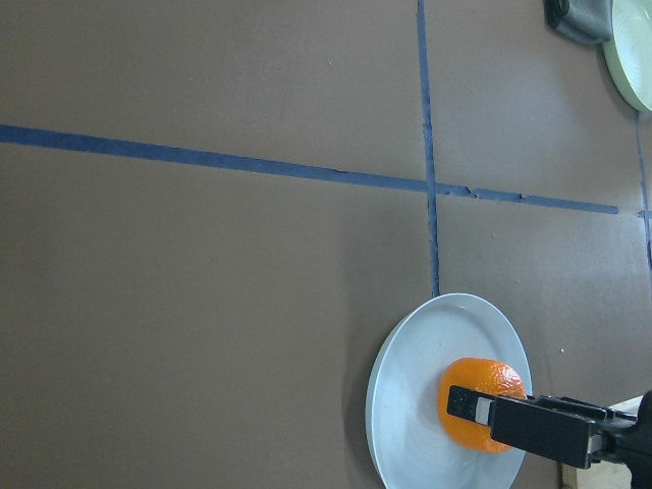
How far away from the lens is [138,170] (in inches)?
11.54

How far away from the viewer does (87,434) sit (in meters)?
0.27

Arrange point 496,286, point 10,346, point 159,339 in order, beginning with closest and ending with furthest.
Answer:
1. point 10,346
2. point 159,339
3. point 496,286

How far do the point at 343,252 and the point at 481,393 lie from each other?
0.487 feet

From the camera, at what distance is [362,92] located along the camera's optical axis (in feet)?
1.29

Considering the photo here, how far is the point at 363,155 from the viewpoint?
1.276 feet

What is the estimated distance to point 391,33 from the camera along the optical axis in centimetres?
42.0

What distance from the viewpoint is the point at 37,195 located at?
0.26 m

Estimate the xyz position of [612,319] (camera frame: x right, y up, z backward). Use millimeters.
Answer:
(344, -87, -568)

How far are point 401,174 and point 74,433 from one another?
0.30m

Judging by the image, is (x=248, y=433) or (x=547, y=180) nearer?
(x=248, y=433)

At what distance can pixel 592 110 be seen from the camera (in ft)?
1.94

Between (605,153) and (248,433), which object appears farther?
(605,153)

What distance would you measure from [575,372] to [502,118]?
0.935 ft

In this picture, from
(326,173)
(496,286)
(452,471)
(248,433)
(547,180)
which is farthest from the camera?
(547,180)

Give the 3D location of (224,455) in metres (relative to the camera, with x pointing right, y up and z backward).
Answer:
(-0.065, -0.134, -0.304)

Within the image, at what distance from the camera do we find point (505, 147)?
1.608 ft

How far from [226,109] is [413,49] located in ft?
0.66

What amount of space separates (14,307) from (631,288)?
652 millimetres

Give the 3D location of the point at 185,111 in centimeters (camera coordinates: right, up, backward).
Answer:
(-9.3, 9.0, -31.3)

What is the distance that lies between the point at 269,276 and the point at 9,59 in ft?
0.65

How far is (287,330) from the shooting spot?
337 mm
